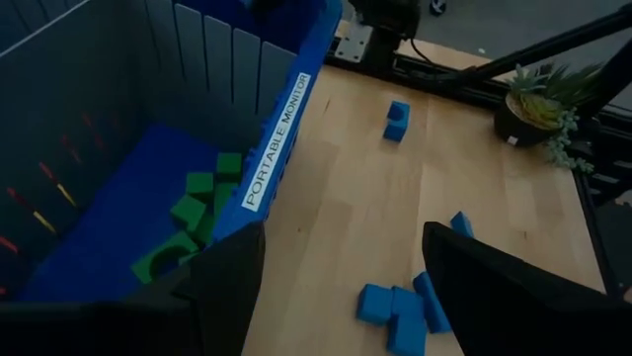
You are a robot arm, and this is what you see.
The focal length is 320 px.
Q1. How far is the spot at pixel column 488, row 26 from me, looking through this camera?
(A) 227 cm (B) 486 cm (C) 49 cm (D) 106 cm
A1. (A)

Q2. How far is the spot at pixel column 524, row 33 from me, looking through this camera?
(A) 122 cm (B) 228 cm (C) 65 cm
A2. (B)

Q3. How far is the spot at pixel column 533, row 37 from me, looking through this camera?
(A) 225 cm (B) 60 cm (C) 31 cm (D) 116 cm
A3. (A)

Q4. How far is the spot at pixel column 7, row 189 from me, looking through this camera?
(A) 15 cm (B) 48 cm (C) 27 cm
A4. (C)

